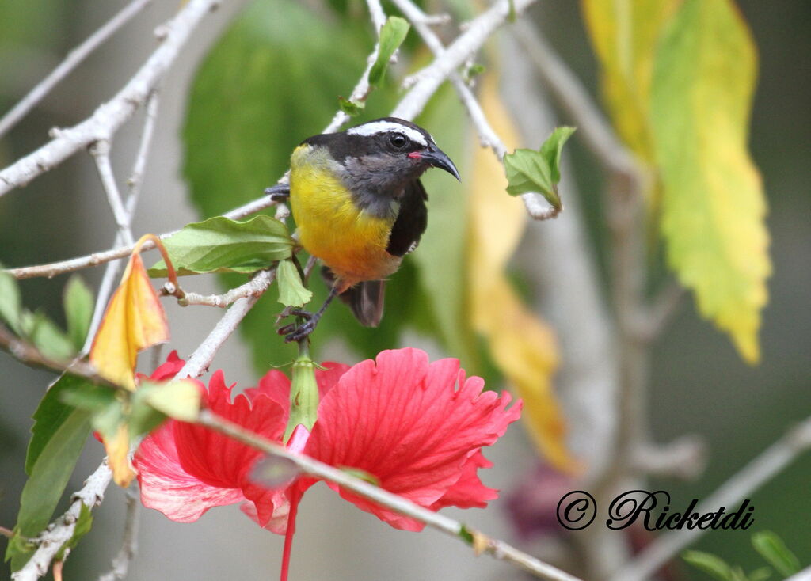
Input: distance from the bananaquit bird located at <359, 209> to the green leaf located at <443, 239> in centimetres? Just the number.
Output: 7.3
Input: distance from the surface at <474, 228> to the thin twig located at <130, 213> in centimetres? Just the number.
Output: 15.5
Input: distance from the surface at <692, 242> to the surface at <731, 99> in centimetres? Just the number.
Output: 4.8
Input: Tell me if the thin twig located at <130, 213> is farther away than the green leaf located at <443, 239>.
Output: No.
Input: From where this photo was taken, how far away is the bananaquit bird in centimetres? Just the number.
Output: 40.8
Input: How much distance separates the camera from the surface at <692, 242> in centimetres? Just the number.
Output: 44.4
